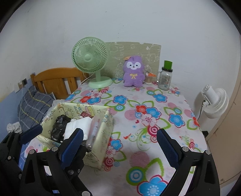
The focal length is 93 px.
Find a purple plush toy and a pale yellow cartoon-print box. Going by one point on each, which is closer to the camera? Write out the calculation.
Purple plush toy: at (133, 72), depth ≈ 54.6 cm
Pale yellow cartoon-print box: at (99, 150), depth ≈ 17.9 cm
Comparison: 17.9 < 54.6
Closer to the camera: pale yellow cartoon-print box
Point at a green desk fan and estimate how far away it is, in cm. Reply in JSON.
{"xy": [90, 58], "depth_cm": 43.2}
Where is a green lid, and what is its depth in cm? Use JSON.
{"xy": [168, 65], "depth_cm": 46.1}
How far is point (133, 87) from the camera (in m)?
0.576
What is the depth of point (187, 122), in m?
0.319
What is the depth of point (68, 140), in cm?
8.1
